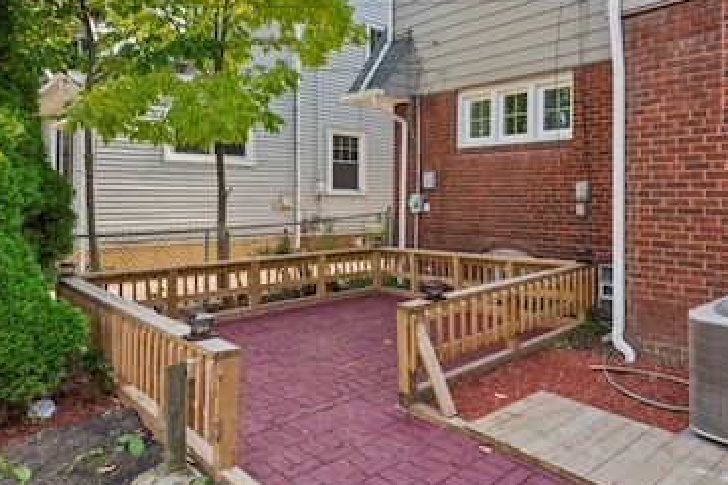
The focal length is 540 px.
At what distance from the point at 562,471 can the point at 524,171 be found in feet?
14.3

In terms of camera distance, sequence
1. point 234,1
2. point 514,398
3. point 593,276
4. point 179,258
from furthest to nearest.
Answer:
point 179,258
point 234,1
point 593,276
point 514,398

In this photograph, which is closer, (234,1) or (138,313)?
(138,313)

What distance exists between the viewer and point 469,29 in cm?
730

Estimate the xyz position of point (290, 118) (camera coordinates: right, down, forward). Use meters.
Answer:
(-1.67, -3.10, 13.82)

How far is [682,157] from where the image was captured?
4313 mm

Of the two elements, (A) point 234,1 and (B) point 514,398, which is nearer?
(B) point 514,398

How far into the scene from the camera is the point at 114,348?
16.4 feet

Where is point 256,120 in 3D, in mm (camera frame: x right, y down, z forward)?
(-1206, -1468, 6713)

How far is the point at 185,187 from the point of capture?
12.7 m

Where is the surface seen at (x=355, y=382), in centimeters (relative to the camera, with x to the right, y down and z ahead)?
(-2, 121, 489)

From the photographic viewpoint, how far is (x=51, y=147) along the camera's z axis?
1142 cm

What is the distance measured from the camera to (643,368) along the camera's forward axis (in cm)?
456

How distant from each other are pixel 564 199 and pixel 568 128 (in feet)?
2.86

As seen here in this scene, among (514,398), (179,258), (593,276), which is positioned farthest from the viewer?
(179,258)

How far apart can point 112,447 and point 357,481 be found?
69.7 inches

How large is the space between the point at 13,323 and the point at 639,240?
504 cm

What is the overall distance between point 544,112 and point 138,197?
29.0ft

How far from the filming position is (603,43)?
5.65 m

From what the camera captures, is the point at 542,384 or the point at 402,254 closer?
the point at 542,384

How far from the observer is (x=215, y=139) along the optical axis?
655cm

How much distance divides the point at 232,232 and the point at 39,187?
24.3 ft

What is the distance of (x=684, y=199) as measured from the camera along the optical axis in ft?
14.2
